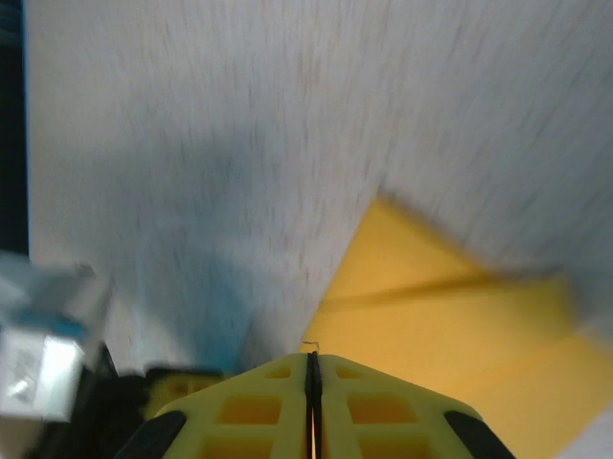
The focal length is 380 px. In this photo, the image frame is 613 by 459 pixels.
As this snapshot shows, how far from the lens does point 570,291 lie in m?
0.106

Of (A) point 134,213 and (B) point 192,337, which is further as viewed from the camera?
(A) point 134,213

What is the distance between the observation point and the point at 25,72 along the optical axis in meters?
0.554

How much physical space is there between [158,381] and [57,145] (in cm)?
39.5

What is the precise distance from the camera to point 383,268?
0.147m

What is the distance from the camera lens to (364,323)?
15.5 cm

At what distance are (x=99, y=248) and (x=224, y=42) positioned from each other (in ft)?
0.829

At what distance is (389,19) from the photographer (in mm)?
141

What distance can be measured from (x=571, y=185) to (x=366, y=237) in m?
0.071

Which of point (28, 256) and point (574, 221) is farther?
point (28, 256)

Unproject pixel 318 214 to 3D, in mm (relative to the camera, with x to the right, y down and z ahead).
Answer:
(5, -8, 169)

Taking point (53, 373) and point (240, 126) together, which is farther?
point (240, 126)

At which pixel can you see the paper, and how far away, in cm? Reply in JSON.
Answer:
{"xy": [449, 324], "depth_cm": 13.0}

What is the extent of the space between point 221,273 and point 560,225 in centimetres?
17.2

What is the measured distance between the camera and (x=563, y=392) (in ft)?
0.355

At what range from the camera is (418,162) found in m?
0.136

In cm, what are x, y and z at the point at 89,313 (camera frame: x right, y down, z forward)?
(-8.3, 3.0, 14.1)

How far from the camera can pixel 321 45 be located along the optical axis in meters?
0.164
